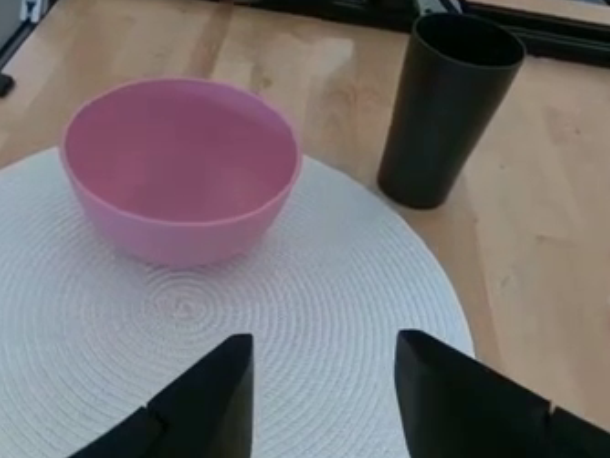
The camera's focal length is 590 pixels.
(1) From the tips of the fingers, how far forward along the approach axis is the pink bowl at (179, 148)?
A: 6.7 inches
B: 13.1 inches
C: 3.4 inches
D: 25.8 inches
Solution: B: 13.1 inches
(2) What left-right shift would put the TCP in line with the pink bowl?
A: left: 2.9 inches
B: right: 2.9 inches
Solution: A: left: 2.9 inches
